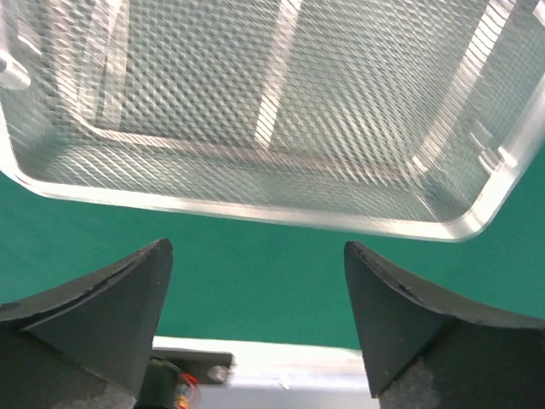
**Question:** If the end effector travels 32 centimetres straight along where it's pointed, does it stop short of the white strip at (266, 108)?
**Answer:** no

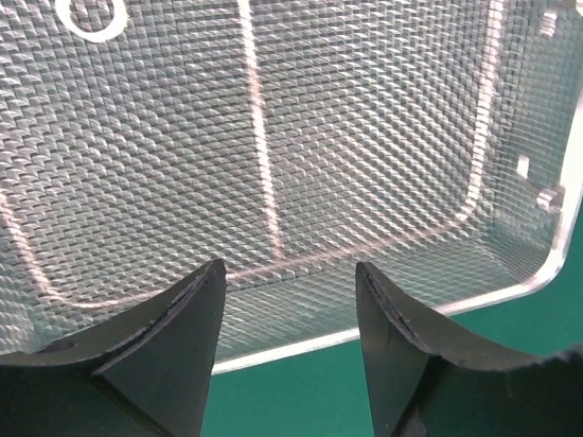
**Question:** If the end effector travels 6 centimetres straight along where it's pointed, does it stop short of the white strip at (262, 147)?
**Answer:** yes

